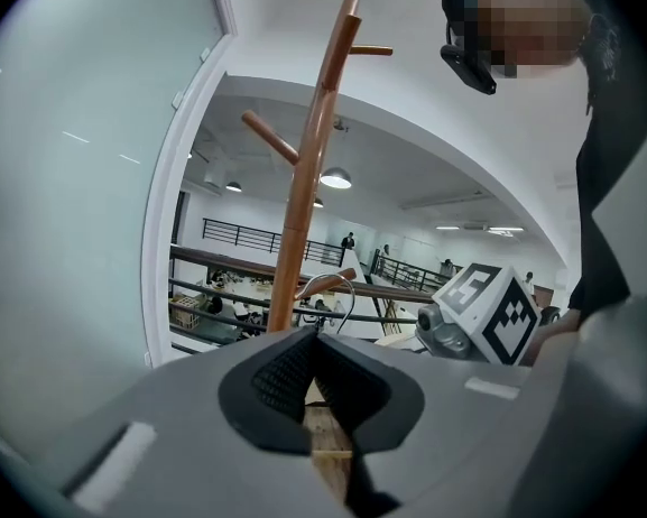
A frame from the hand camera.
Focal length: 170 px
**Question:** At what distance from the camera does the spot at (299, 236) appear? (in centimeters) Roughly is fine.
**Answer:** Approximately 19 centimeters.

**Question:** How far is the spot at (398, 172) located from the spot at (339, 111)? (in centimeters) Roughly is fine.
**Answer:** Roughly 397 centimeters in a straight line.

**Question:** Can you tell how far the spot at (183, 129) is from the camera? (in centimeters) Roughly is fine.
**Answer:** Roughly 58 centimeters from the viewpoint.

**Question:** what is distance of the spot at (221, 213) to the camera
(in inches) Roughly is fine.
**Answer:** Roughly 250 inches from the viewpoint.

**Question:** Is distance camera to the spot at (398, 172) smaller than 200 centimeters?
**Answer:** No.

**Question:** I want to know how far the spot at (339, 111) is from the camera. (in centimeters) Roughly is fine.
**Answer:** It's 98 centimeters away.

